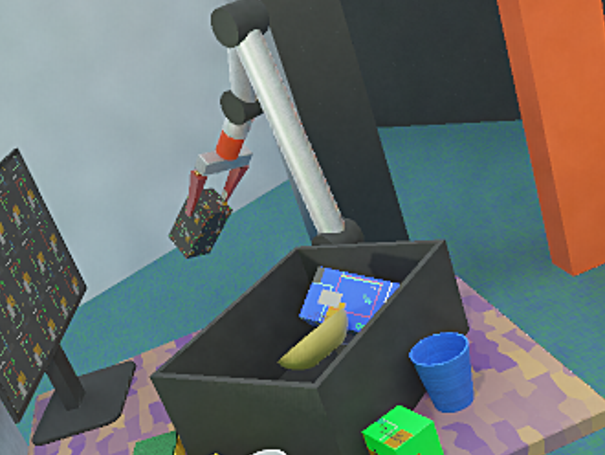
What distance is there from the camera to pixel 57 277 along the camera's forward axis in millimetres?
1621

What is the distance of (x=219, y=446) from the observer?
3.867 ft

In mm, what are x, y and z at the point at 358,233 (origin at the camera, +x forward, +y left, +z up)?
(1468, -100, -12)

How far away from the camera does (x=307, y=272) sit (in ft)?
4.841

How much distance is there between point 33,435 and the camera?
1489 millimetres

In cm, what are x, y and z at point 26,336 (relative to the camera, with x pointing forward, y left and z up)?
(140.3, 46.3, -18.5)

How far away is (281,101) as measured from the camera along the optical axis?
1.397 m

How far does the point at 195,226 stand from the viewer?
173.3 centimetres

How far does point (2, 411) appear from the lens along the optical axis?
1.642m

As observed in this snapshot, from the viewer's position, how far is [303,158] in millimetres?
1418

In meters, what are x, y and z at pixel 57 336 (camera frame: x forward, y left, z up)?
(1.525, 0.447, -0.201)

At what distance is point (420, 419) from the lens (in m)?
1.044

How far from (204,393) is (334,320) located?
209 millimetres
